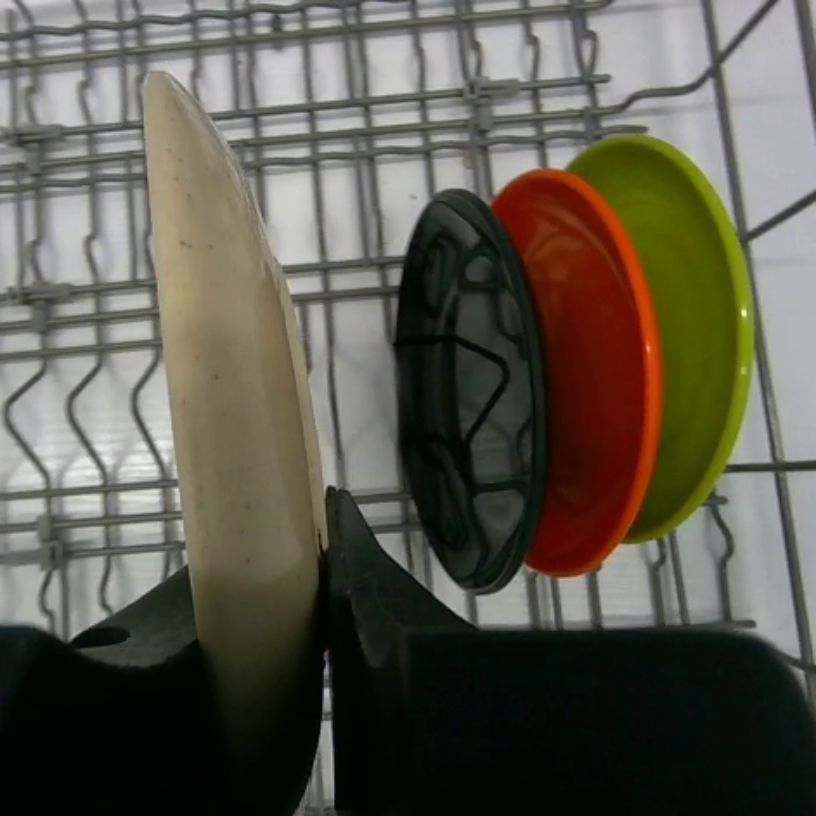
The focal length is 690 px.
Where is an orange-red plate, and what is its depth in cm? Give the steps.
Location: (598, 338)
Edge pixels: (565, 172), (603, 558)
Size in the image = √((603 - 565)² + (558 - 172)²) = 388 px
Real size ≈ 12.5 cm
Distance = focal length × real size / size in the image = 690 × 12.5 / 388 = 22.2 cm
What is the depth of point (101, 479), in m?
0.34
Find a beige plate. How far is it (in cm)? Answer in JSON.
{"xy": [241, 406], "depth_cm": 7.6}
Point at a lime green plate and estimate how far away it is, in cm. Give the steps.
Location: (676, 220)
Edge pixels: (645, 137), (701, 502)
Size in the image = √((701 - 645)² + (502 - 137)²) = 369 px
Real size ≈ 12.0 cm
Distance = focal length × real size / size in the image = 690 × 12.0 / 369 = 22.4 cm
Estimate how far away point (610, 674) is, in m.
0.03
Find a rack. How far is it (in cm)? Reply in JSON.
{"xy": [37, 324], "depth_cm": 34.3}
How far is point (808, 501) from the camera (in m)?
0.32
